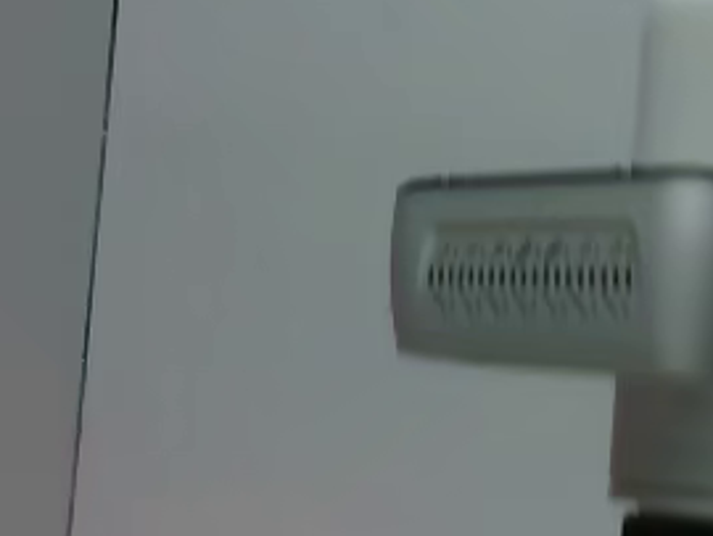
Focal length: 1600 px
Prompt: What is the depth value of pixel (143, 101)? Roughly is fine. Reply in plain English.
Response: Depth: 37 in.

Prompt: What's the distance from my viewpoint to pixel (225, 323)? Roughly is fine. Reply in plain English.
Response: Maybe 37 in.

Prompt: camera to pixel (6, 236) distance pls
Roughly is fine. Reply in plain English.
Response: That's 34 in.

